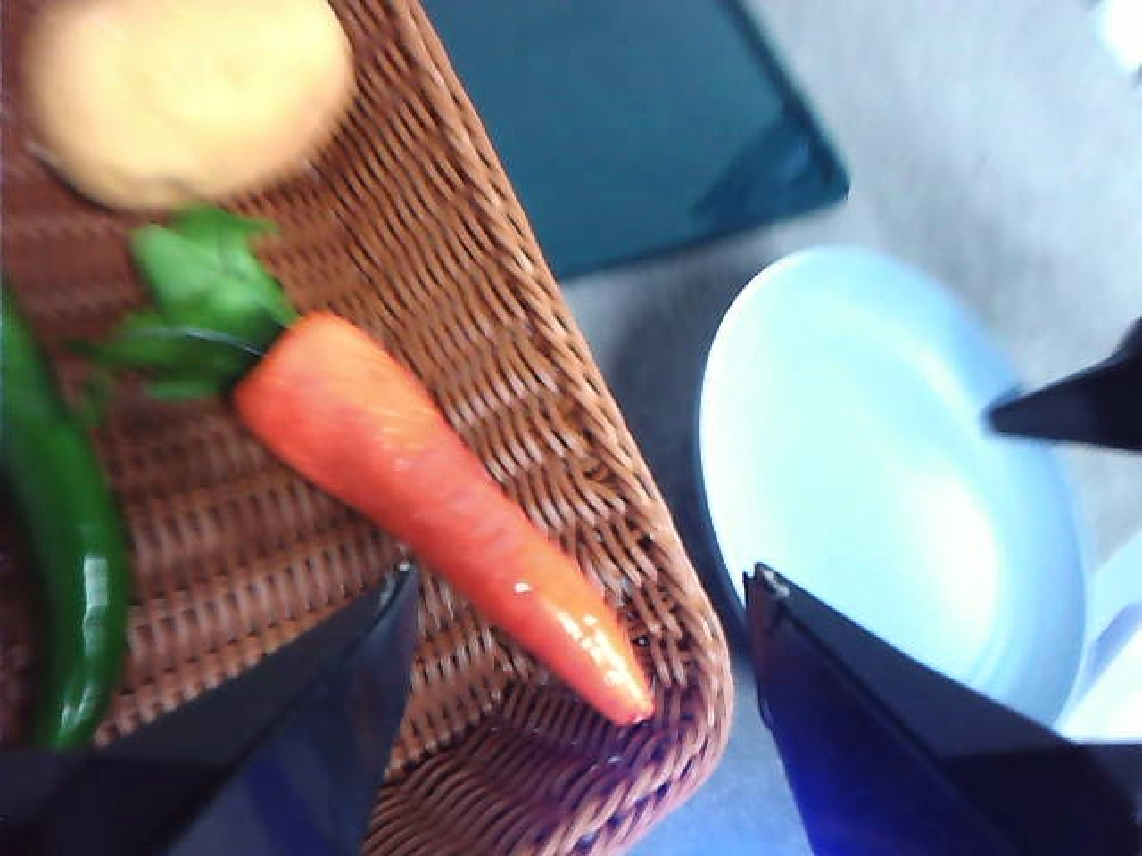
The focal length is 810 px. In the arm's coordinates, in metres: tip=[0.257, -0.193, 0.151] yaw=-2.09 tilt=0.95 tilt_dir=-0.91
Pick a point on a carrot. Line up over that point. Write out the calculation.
Carrot: pixel (429, 493)
Going straight down, the gripper lands at: (368, 735)
Error right in the image ≈ -0.003 m
Error up in the image ≈ 0.054 m
Image right, in the arm's axes = (cos(yaw), sin(yaw)) = (cos(-2.09), sin(-2.09)) = (-0.496, -0.868)
Image up, in the arm's axes = (-sin(yaw), cos(yaw)) = (0.868, -0.496)
Move = error right × image right + error up × image up = -0.003 × (-0.496, -0.868) + 0.054 × (0.868, -0.496) = (0.048, -0.024) m
Target = tip + move = (0.257, -0.193) + (0.048, -0.024) = (0.305, -0.217) m
Length of the move = √(0.048² + (-0.024)²) = 0.054 m
Lined up before moving (within 0.02 m)? 0.054 ≥ 0.02, so no
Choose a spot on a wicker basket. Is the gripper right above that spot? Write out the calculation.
Wicker basket: pixel (591, 446)
Going straight down, the gripper lands at: (368, 735)
Error right in the image ≈ 0.042 m
Error up in the image ≈ 0.076 m
Image right, in the arm's axes = (cos(yaw), sin(yaw)) = (cos(-2.09), sin(-2.09)) = (-0.496, -0.868)
Image up, in the arm's axes = (-sin(yaw), cos(yaw)) = (0.868, -0.496)
Move = error right × image right + error up × image up = 0.042 × (-0.496, -0.868) + 0.076 × (0.868, -0.496) = (0.045, -0.074) m
Target = tip + move = (0.257, -0.193) + (0.045, -0.074) = (0.302, -0.267) m
Length of the move = √(0.045² + (-0.074)²) = 0.087 m
Lined up (within 0.02 m)? 0.087 ≥ 0.02, so no
